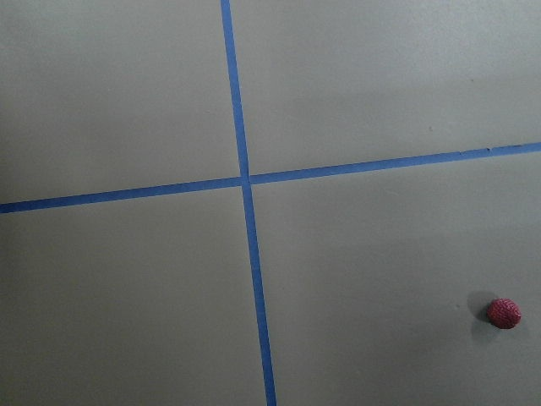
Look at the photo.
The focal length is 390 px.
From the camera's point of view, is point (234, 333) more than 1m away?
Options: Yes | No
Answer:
No
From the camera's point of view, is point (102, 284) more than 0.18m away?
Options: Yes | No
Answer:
Yes
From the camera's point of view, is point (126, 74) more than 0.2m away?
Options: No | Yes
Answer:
Yes
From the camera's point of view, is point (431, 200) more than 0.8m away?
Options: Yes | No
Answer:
No
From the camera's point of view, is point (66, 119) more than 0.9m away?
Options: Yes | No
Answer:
No
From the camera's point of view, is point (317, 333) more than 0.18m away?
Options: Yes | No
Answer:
Yes
